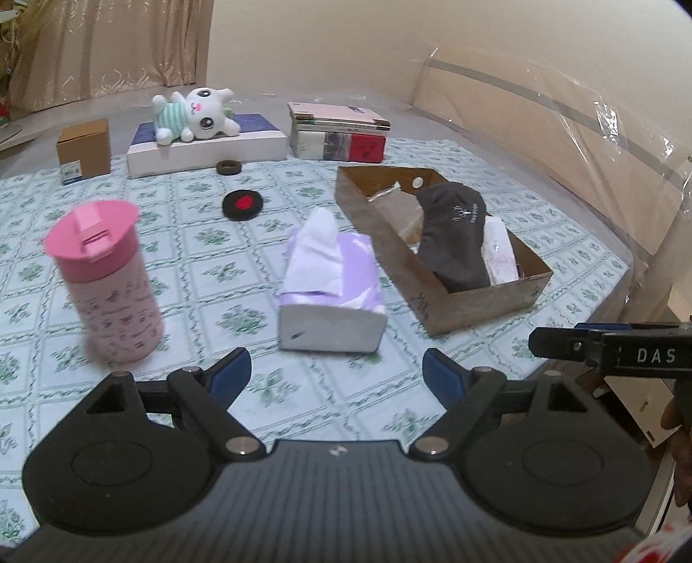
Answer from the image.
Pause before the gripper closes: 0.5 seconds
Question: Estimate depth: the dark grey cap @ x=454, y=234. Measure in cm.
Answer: 37.4

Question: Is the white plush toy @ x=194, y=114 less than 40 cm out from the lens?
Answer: nope

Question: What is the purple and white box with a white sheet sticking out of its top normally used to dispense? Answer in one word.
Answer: Tissues

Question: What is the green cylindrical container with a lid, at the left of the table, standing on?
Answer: It's pink, and stands on a patterned tablecloth

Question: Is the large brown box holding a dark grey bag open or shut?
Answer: Open

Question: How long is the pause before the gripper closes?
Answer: The pause before the gripper closes is 0.5 seconds.

